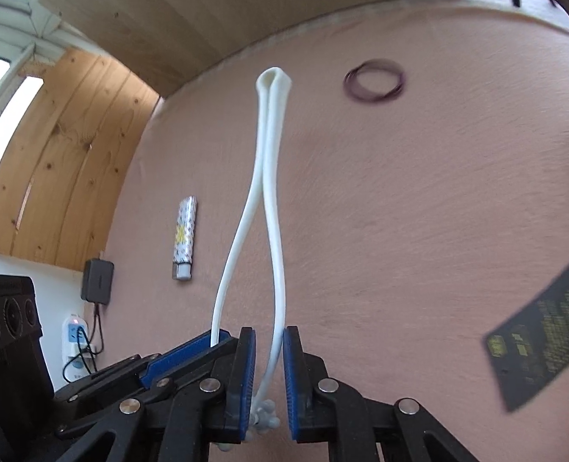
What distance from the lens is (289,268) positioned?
17.4cm

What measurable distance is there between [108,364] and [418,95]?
0.464 m

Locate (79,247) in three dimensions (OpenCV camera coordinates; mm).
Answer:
(-338, 15, 340)

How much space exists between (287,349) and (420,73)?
0.719 ft

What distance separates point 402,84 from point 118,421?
253 mm

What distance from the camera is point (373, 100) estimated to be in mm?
180

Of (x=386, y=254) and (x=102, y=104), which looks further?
(x=102, y=104)

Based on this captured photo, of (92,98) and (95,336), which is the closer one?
(95,336)

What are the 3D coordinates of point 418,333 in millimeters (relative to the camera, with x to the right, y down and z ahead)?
(72, 51, 117)

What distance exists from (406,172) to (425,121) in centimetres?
4.6

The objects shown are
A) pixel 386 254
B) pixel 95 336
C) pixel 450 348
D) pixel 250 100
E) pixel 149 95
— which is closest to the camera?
pixel 450 348

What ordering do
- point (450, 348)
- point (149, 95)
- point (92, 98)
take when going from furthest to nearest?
1. point (149, 95)
2. point (92, 98)
3. point (450, 348)

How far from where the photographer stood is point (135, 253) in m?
0.300

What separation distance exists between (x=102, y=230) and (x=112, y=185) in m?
0.083

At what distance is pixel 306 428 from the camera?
0.187 ft

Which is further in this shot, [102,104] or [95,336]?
[102,104]

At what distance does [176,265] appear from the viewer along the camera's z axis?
0.744 ft

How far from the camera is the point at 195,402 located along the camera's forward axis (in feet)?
0.200

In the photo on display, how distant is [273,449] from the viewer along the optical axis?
0.443 ft

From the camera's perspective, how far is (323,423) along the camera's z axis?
0.058 m

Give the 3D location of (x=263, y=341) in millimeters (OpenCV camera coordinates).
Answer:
(-14, 74, 166)

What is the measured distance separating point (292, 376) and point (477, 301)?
0.103 m

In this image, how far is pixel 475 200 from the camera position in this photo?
0.402 feet
